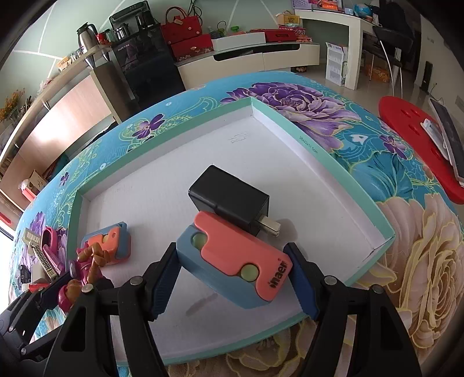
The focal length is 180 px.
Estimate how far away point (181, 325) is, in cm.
10.8
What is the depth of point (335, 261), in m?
0.112
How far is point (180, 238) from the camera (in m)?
0.106
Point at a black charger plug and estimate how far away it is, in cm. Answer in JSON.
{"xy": [232, 203], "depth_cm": 11.3}
